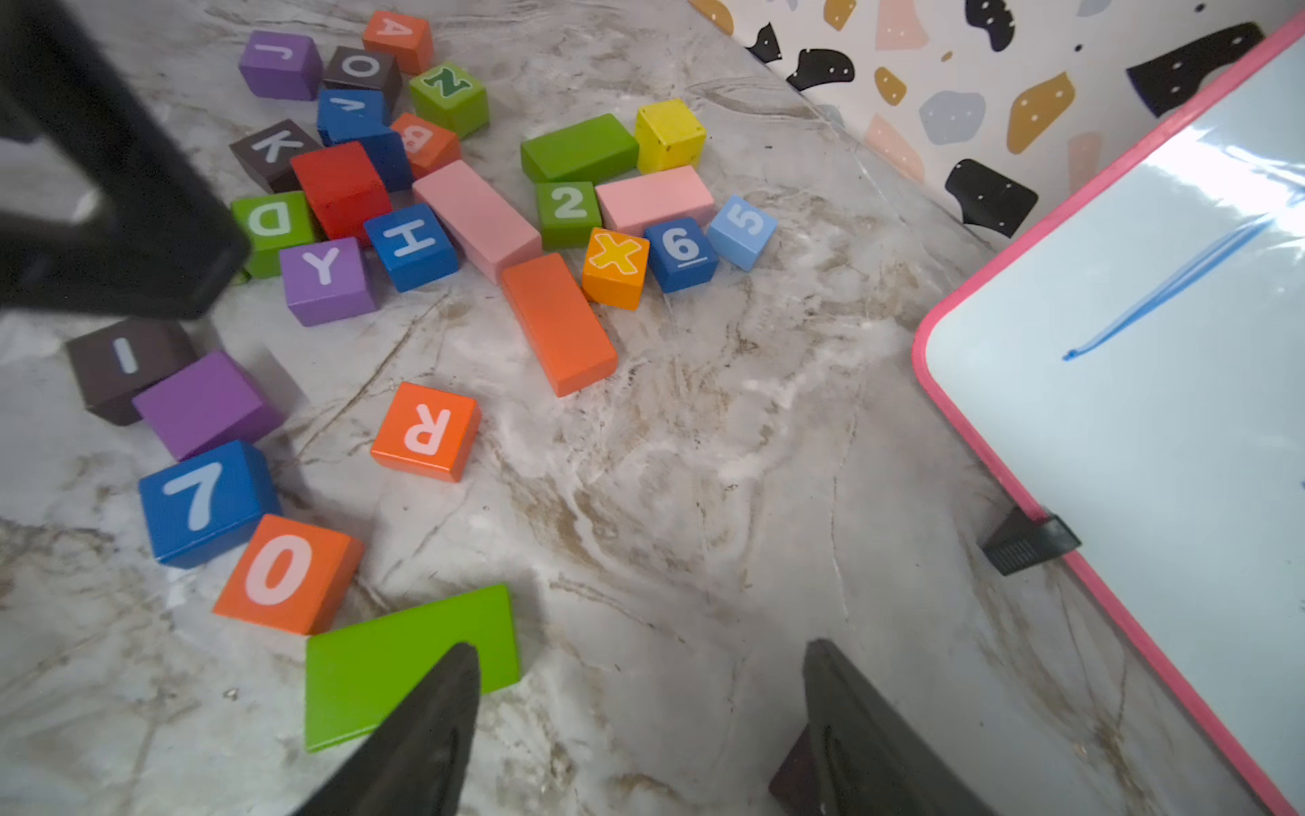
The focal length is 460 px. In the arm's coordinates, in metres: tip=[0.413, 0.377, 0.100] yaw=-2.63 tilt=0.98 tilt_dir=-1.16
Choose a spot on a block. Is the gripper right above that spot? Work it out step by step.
Block: pixel (568, 341)
Going straight down, the gripper lands at: (612, 673)
Offset right in the image ≈ -0.026 m
Offset up in the image ≈ 0.118 m
Image right, in the arm's axes = (cos(yaw), sin(yaw)) = (cos(-2.63), sin(-2.63)) = (-0.872, -0.490)
Image up, in the arm's axes = (-sin(yaw), cos(yaw)) = (0.490, -0.872)
Move = offset right × image right + offset up × image up = -0.026 × (-0.872, -0.490) + 0.118 × (0.490, -0.872) = (0.080, -0.090) m
Goal = tip + move = (0.413, 0.377) + (0.080, -0.090) = (0.493, 0.287) m
Length of the move = √(0.080² + (-0.090)²) = 0.120 m
Lined up (within 0.02 m)? 0.120 ≥ 0.02, so no
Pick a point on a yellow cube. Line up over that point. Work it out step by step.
Yellow cube: pixel (668, 128)
Going straight down, the gripper lands at: (612, 673)
Offset right in the image ≈ 0.017 m
Offset up in the image ≈ 0.239 m
Image right, in the arm's axes = (cos(yaw), sin(yaw)) = (cos(-2.63), sin(-2.63)) = (-0.872, -0.490)
Image up, in the arm's axes = (-sin(yaw), cos(yaw)) = (0.490, -0.872)
Move = offset right × image right + offset up × image up = 0.017 × (-0.872, -0.490) + 0.239 × (0.490, -0.872) = (0.102, -0.217) m
Goal = tip + move = (0.413, 0.377) + (0.102, -0.217) = (0.515, 0.160) m
Length of the move = √(0.102² + (-0.217)²) = 0.240 m
Lined up to begin with (within 0.02 m)? 0.240 ≥ 0.02, so no
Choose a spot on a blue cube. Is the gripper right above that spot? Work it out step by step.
Blue cube: pixel (741, 230)
Going straight down, the gripper lands at: (612, 673)
Offset right in the image ≈ 0.059 m
Offset up in the image ≈ 0.193 m
Image right, in the arm's axes = (cos(yaw), sin(yaw)) = (cos(-2.63), sin(-2.63)) = (-0.872, -0.490)
Image up, in the arm's axes = (-sin(yaw), cos(yaw)) = (0.490, -0.872)
Move = offset right × image right + offset up × image up = 0.059 × (-0.872, -0.490) + 0.193 × (0.490, -0.872) = (0.043, -0.197) m
Goal = tip + move = (0.413, 0.377) + (0.043, -0.197) = (0.456, 0.180) m
Length of the move = √(0.043² + (-0.197)²) = 0.202 m
Lined up (within 0.02 m)? 0.202 ≥ 0.02, so no
